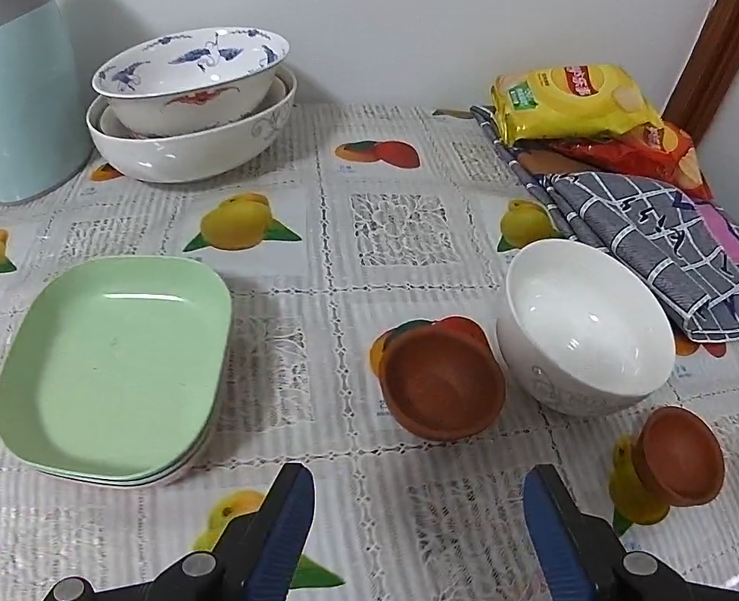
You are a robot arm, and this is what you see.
In camera coordinates, the point at (98,469) has a depth of 21cm.
The camera sees the point at (688,123) at a depth of 57cm.
Of the point at (138,120) and the point at (357,511), the lower depth value goes to the point at (357,511).
Of the two, the point at (228,242) and the point at (397,204), the farther is the point at (397,204).
The image puts the point at (718,17) at a depth of 44cm.
The point at (397,204) and the point at (688,123) are 54cm apart.
